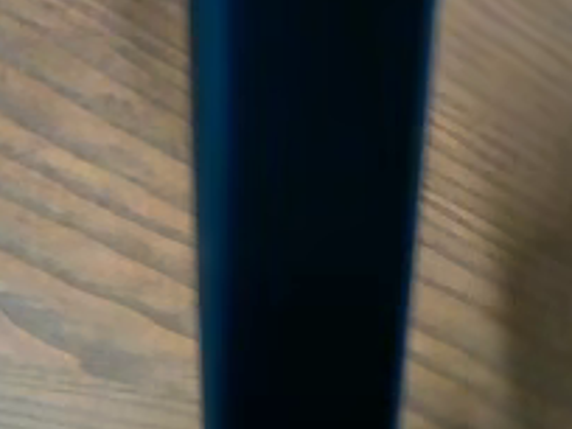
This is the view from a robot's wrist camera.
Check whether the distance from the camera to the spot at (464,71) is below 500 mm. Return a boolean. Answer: True
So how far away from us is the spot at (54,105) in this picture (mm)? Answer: Approx. 254 mm.
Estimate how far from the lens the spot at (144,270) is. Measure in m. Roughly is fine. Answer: Approx. 0.28 m.
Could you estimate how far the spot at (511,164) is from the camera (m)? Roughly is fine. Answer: Approx. 0.35 m.
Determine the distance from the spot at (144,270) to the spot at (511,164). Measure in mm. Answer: Approx. 153 mm.
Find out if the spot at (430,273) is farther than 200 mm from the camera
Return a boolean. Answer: True
